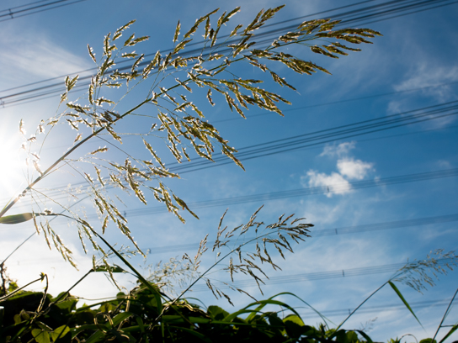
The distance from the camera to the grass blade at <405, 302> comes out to 830 millimetres.
